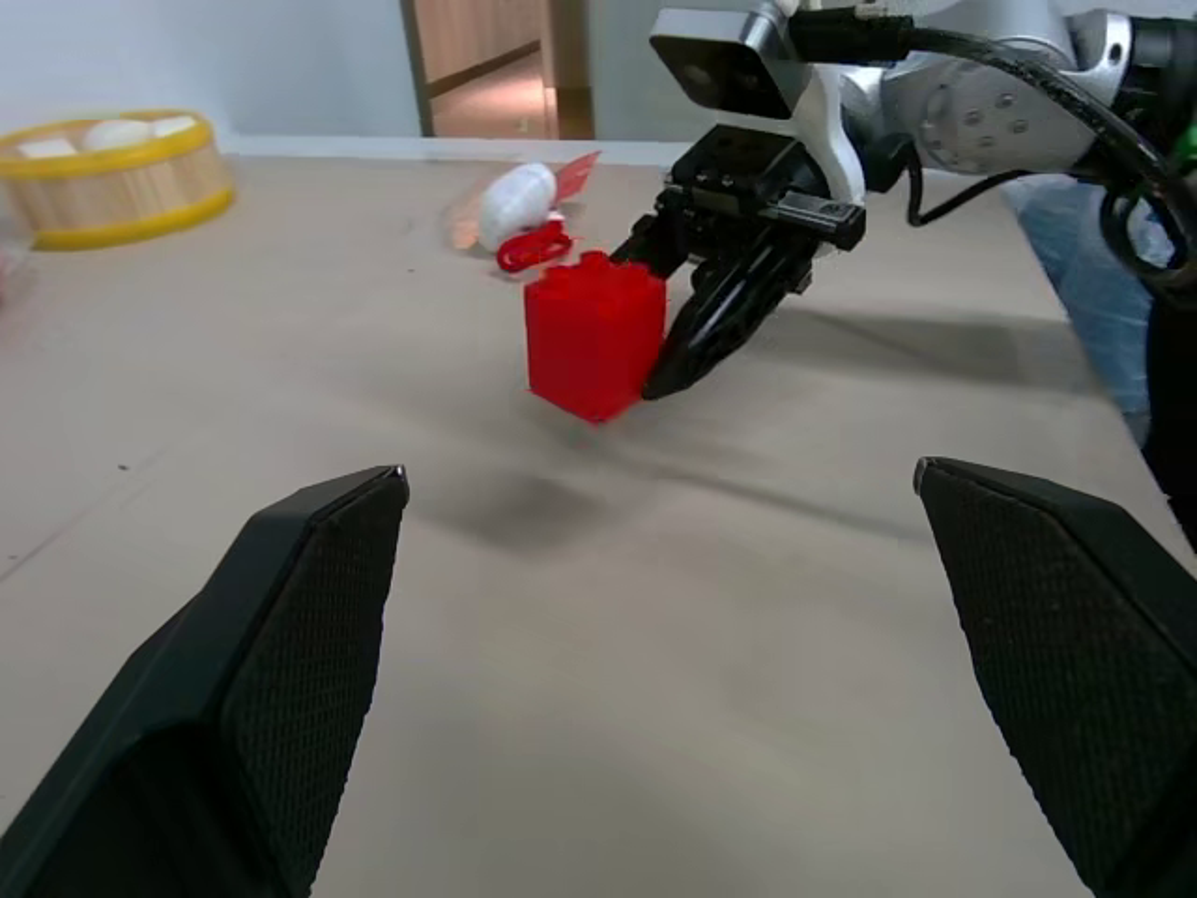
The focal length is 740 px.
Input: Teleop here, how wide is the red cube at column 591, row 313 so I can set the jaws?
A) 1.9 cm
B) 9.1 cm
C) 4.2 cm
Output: C)
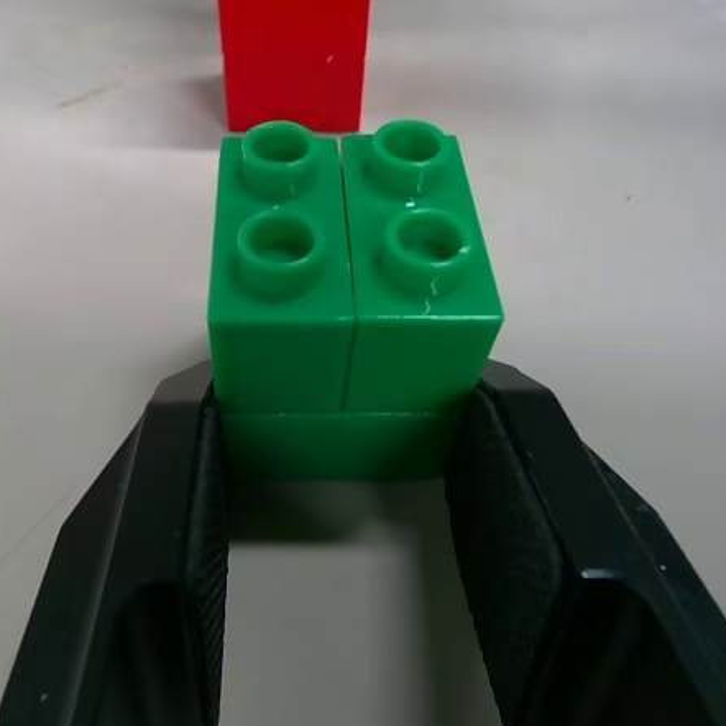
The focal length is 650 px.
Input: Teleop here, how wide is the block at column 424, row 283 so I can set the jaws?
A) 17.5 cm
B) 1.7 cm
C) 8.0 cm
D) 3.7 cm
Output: B)
